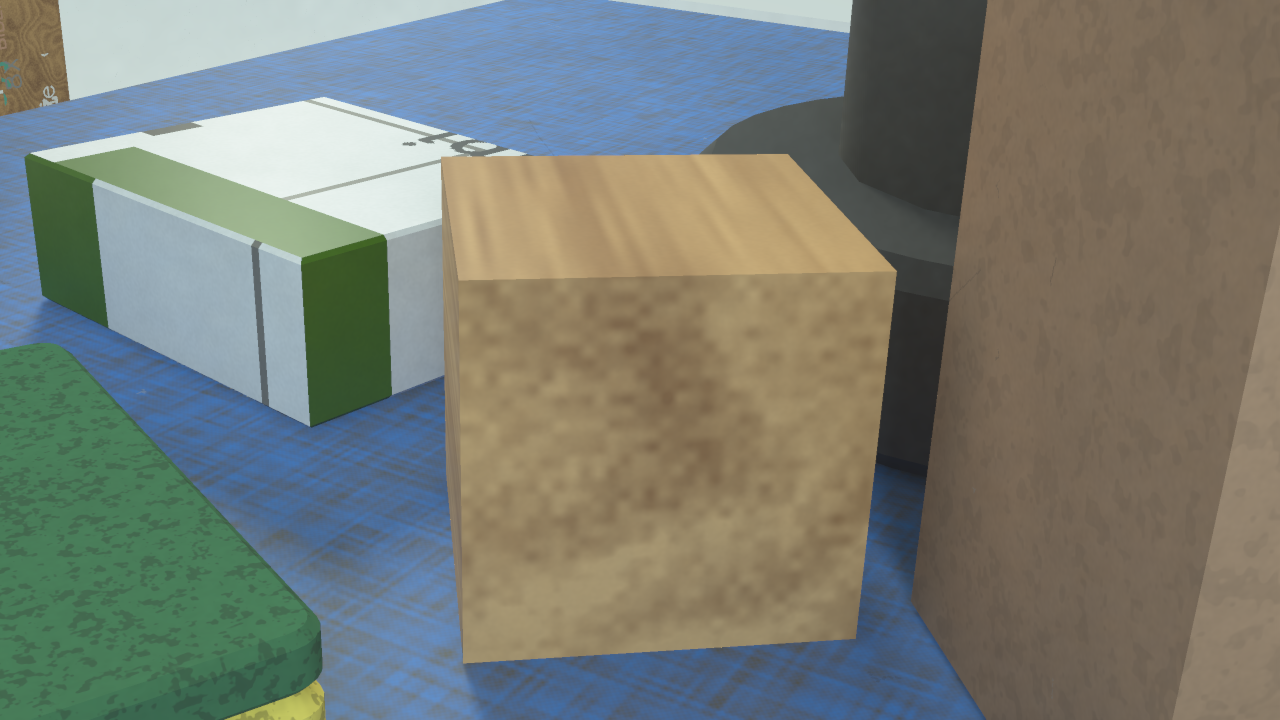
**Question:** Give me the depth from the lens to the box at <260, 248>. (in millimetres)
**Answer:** 233mm

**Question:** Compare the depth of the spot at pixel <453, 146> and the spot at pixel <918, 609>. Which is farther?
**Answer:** the spot at pixel <453, 146>

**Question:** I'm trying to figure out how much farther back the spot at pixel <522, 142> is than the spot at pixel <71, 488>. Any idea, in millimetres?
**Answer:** 265mm

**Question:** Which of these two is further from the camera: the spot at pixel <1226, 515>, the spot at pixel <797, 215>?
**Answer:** the spot at pixel <797, 215>

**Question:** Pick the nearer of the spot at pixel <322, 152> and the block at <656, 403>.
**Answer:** the block at <656, 403>

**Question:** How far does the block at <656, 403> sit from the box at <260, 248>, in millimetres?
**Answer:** 90mm

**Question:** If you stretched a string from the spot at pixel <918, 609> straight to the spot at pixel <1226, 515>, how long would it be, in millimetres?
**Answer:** 73mm

